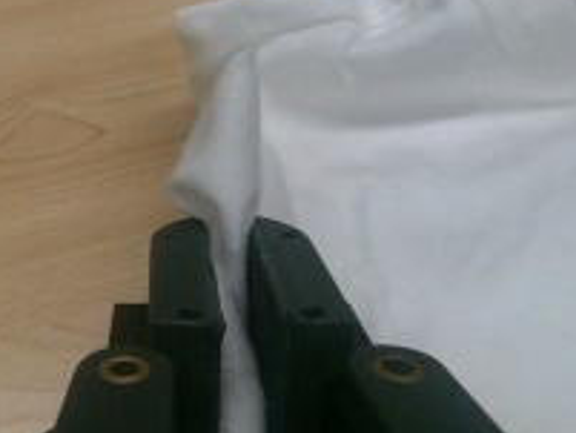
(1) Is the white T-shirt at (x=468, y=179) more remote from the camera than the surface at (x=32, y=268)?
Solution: Yes.
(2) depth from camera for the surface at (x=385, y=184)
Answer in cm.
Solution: 16.0
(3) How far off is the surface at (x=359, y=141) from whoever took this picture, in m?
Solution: 0.168
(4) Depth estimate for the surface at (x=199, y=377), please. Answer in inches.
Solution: 3.0
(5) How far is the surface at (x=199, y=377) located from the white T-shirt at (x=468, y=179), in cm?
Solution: 10.9
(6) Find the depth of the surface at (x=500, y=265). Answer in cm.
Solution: 15.3
